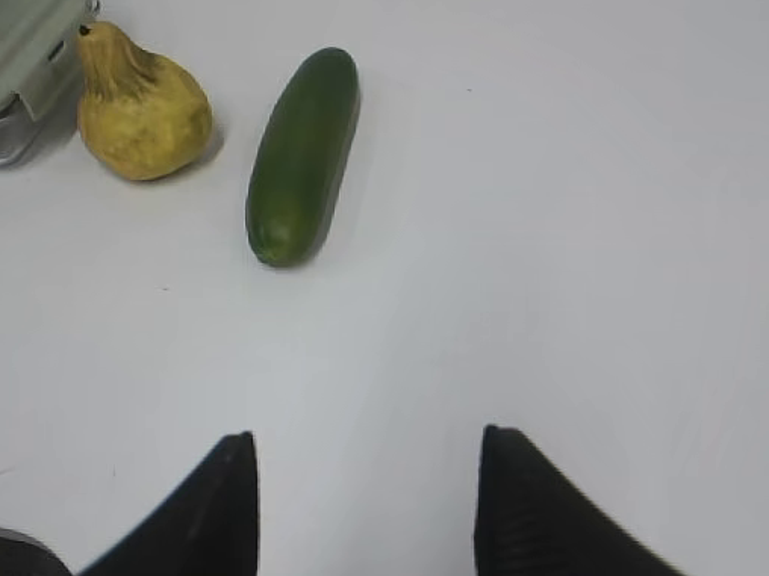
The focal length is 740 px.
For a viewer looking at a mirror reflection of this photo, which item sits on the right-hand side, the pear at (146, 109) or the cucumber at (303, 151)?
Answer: The pear.
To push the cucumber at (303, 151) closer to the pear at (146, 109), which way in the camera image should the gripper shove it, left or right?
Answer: Left.
